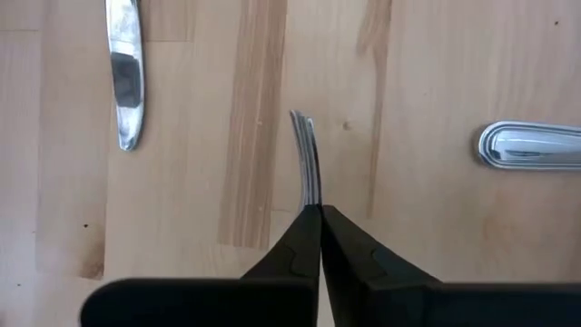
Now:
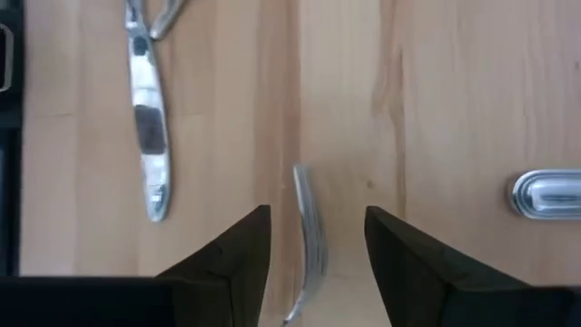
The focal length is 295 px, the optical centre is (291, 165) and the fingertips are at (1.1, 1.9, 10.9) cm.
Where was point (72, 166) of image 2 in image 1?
[36, 93]
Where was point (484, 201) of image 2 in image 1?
[451, 149]
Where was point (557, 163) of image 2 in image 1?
[523, 115]
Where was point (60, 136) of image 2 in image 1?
[23, 58]
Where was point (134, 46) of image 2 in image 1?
out of view
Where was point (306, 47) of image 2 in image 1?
out of view
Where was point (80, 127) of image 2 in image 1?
[46, 50]
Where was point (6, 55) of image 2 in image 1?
out of view
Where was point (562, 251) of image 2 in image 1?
[515, 198]
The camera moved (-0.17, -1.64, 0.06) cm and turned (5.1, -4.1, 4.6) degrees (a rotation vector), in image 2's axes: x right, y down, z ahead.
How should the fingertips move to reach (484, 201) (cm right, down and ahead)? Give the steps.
Match in image 1: (451, 149)
Lens distortion: small
Corrected for the turn = (451, 149) rotated by (-5.1, 4.1, -4.6) degrees = (478, 161)
Parallax in y = 161 - 201 = -40 px
Pixels from centre = 161 - 165 = -4 px
Depth = (focal length · move down - pixels from centre · move ahead) / parallax = (295 · (-1.64) - (-4) · 0.06) / (-40) = (-483.8 - (-0.24)) / (-40) = -483.56 / (-40) = 12.1 cm
Right of the camera = (x - centre x) · depth / focal length = (484 - 291) · 12.1 / 295 = 7.9 cm
Down from the camera = (y - centre y) · depth / focal length = (201 - 165) · 12.1 / 295 = 1.5 cm
Offset = (right, down, depth) - fingertips = (7.9, 1.5, 12.1) - (1.1, 1.9, 10.9) = (6.8, -0.4, 1.2) cm
Would the fingertips close on that exact spot? no
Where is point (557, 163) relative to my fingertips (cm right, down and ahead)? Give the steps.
Match in image 1: (523, 115)
Lens distortion: small
Corrected for the turn = (523, 115) rotated by (-5.1, 4.1, -4.6) degrees = (551, 119)
Parallax in y = 119 - 163 = -44 px
Pixels from centre = 119 - 165 = -46 px
Depth = (focal length · move down - pixels from centre · move ahead) / parallax = (295 · (-1.64) - (-46) · 0.06) / (-44) = (-483.8 - (-2.76)) / (-44) = -481.04 / (-44) = 10.9 cm
Right of the camera ≈ 10.0 cm
Down from the camera ≈ -0.1 cm
Offset = (right, down, depth) - fingertips = (10.0, -0.1, 10.9) - (1.1, 1.9, 10.9) = (8.9, -2.0, 0.0) cm
Would the fingertips close on that exact spot? no
